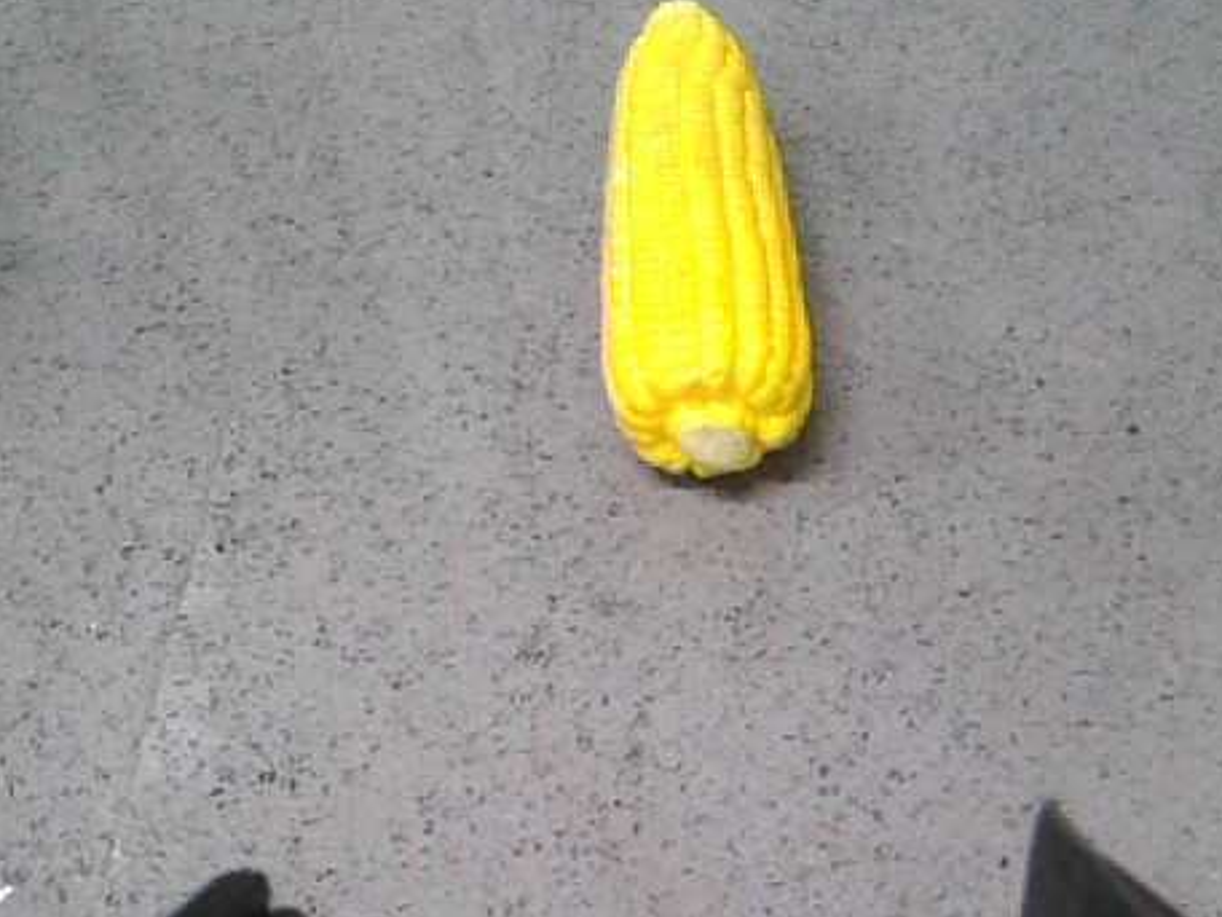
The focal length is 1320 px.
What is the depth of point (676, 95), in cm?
36.4
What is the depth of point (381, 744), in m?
0.294
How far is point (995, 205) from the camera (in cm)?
40.2
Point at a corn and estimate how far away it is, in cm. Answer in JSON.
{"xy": [706, 323], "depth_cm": 31.0}
